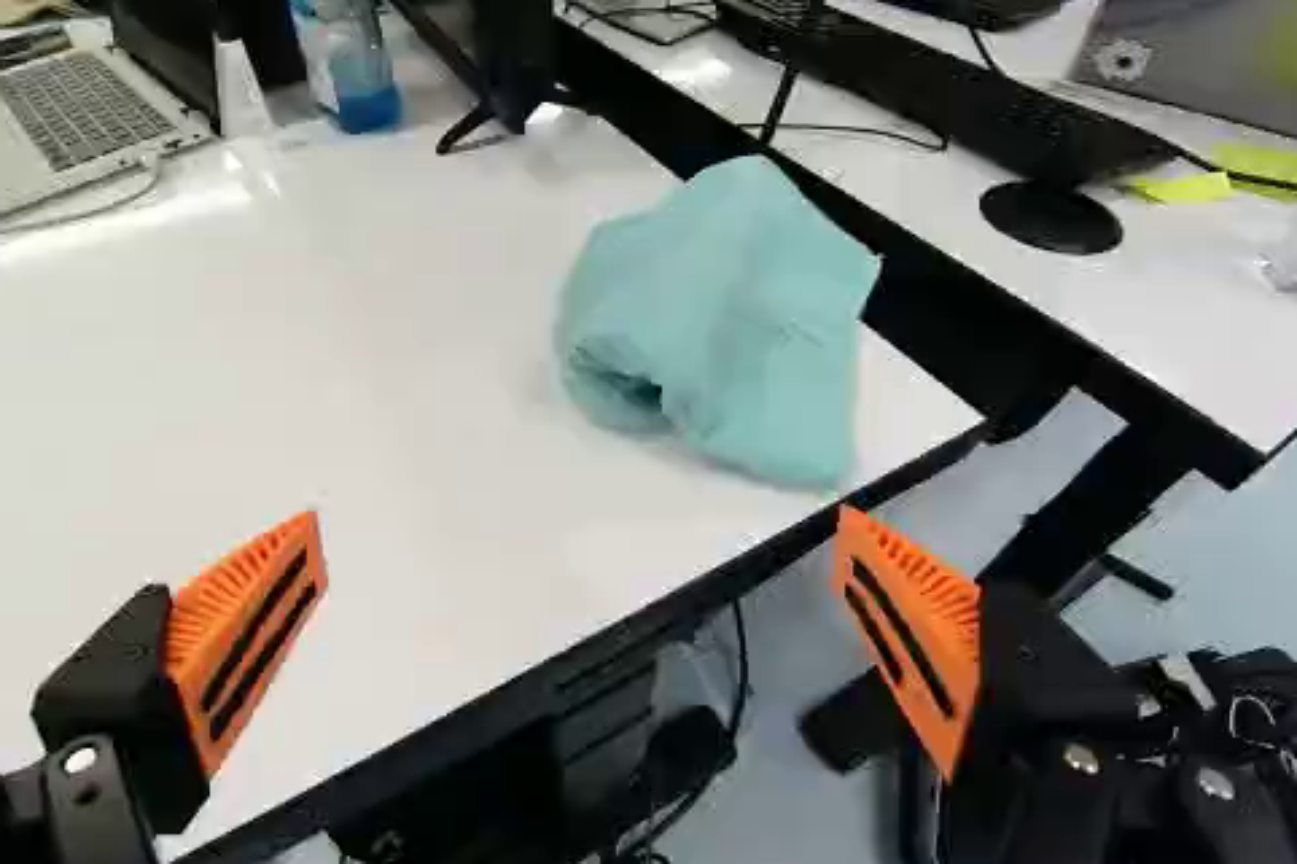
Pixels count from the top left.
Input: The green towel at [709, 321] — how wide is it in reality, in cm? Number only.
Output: 17.4
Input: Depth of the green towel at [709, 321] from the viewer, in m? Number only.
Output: 0.361
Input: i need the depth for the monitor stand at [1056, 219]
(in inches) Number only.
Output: 17.8
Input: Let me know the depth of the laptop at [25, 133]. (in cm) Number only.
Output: 57.5
